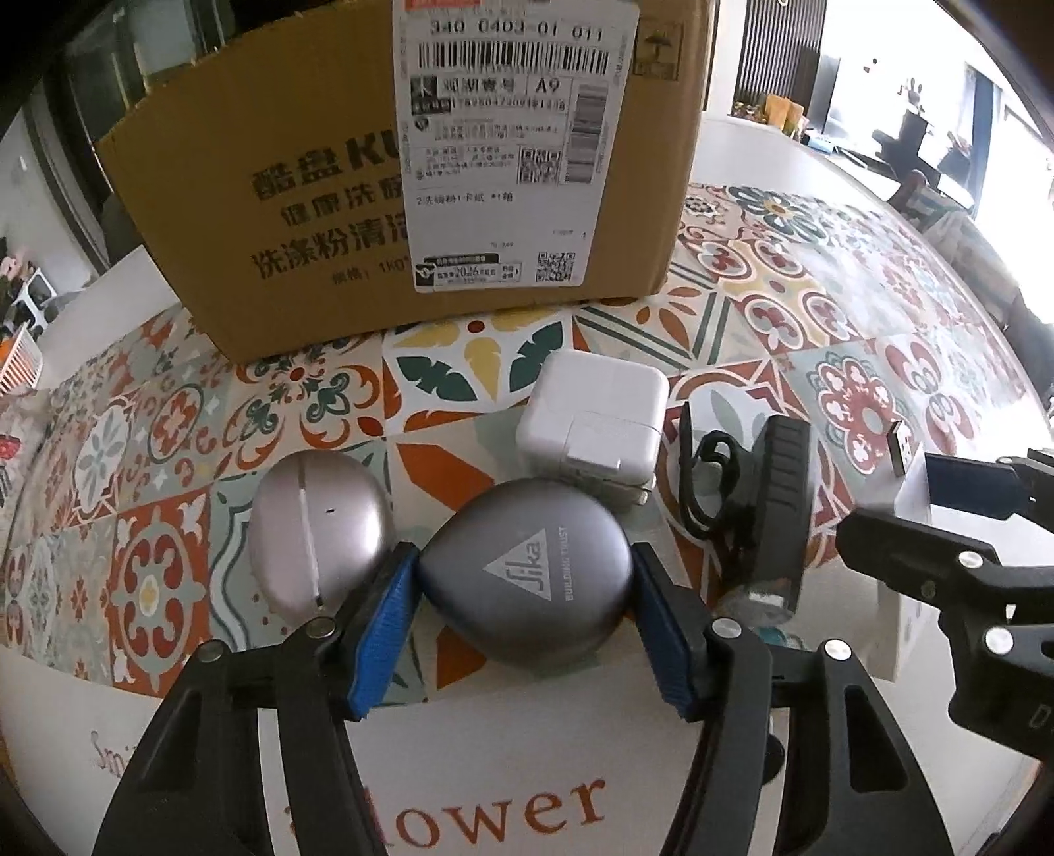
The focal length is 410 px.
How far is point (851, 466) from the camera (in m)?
0.142
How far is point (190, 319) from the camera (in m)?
0.220
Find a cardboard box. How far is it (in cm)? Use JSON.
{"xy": [277, 184], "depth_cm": 10.3}
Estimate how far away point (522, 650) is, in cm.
9.5
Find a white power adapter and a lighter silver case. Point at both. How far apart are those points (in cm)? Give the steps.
White power adapter: pixel (593, 415), depth ≈ 12.6 cm
Lighter silver case: pixel (316, 533), depth ≈ 11.0 cm
Difference across the image ≈ 9.2 cm
Depth difference = 12.6 - 11.0 = 1.6 cm
Distance = √(difference across the image² + depth difference²) = √(9.2² + 1.6²) = 9.3 cm
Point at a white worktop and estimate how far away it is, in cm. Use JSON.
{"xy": [757, 151], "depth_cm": 35.0}
